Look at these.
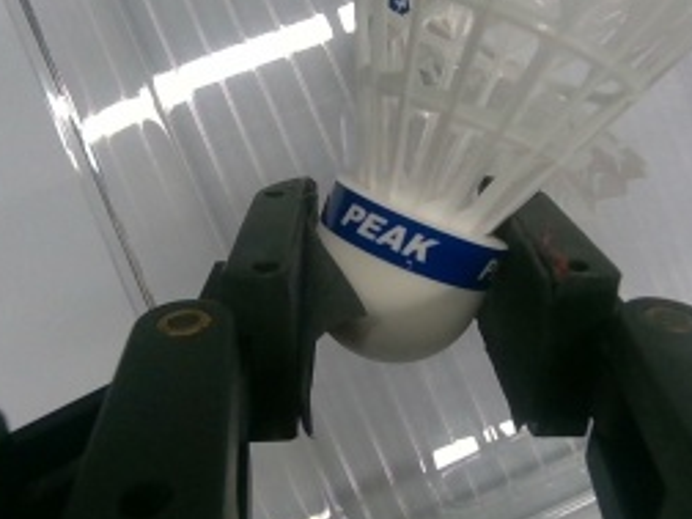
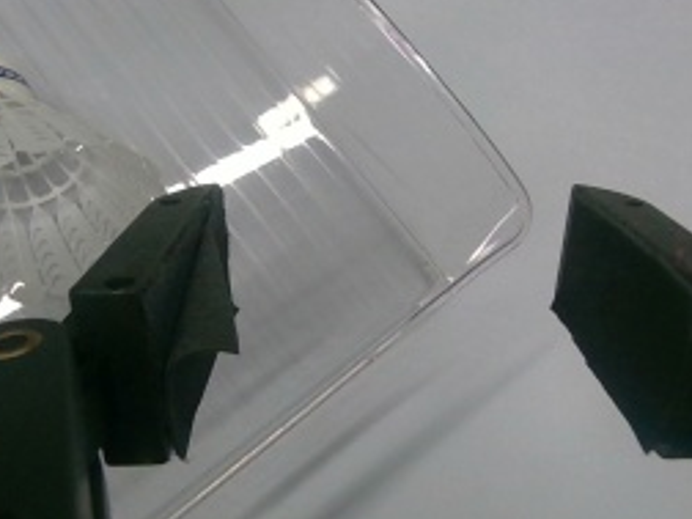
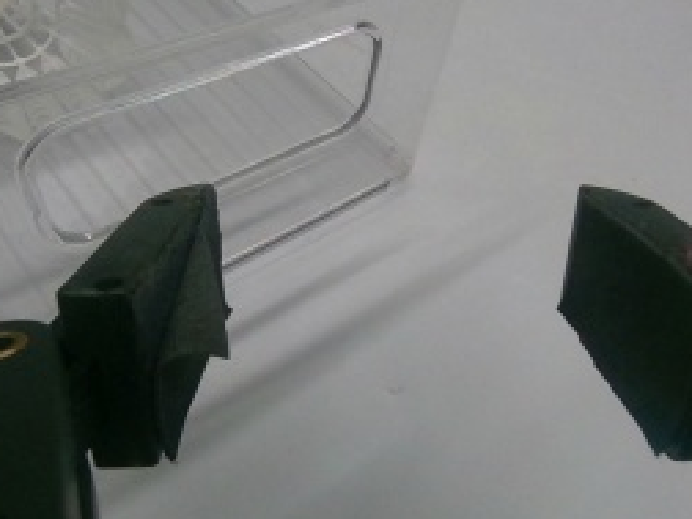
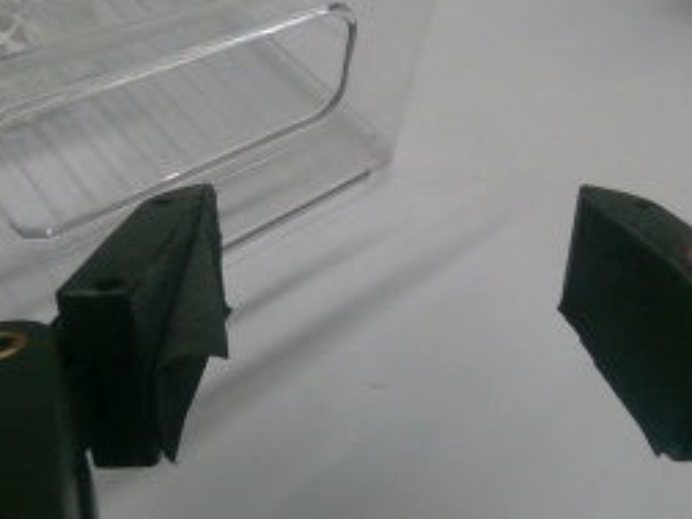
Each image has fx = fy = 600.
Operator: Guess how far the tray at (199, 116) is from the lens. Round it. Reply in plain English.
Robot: Somewhere near 0.20 meters.
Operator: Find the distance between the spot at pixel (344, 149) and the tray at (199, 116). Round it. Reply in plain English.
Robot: Best guess: 0.05 meters.
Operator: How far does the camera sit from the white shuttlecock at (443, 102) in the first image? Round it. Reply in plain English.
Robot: It's roughly 0.09 meters from the lens.
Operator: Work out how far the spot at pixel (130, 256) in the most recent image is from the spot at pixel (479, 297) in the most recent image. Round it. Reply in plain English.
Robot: They're about 0.12 meters apart.
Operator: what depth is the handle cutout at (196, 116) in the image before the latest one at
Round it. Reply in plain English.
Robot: Depth: 0.21 meters.
